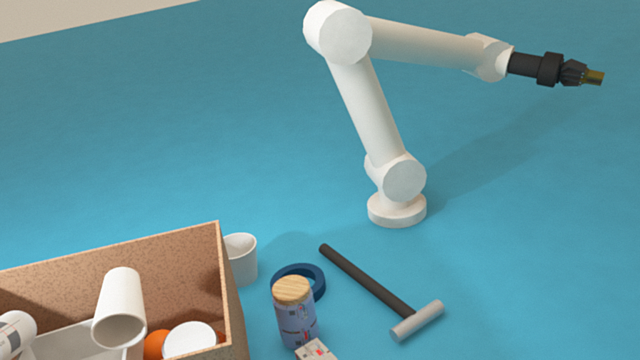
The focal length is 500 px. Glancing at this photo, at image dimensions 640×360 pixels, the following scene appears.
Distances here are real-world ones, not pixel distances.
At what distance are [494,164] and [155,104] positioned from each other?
150.4 centimetres

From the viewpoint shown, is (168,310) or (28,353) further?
(168,310)

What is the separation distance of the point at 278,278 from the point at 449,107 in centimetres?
101.7

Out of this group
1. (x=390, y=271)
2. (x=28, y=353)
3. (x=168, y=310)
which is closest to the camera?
(x=28, y=353)

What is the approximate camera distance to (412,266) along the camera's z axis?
1.043 metres

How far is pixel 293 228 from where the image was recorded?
122.6cm

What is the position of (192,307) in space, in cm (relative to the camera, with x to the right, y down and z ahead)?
(-23.9, 23.9, 94.5)

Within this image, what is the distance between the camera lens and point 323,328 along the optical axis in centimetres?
92.4

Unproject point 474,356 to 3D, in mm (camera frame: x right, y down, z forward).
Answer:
(253, 289, 826)

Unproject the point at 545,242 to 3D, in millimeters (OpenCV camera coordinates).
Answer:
(472, 131, 1056)

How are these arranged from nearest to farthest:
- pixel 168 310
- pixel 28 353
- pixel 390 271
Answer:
pixel 28 353, pixel 168 310, pixel 390 271

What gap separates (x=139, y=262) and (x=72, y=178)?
3.046 ft

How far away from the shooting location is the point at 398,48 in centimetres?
106.3

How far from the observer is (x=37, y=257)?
1.260m

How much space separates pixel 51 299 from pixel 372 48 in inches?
29.66

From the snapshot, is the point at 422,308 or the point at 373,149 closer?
the point at 422,308

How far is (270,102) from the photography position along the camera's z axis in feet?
6.741

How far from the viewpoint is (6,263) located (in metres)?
1.255

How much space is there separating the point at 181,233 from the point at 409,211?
533mm

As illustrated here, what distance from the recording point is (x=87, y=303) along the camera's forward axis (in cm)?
88.9

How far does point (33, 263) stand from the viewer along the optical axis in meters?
0.835

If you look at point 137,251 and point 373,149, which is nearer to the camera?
point 137,251

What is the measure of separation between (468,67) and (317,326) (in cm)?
75.7
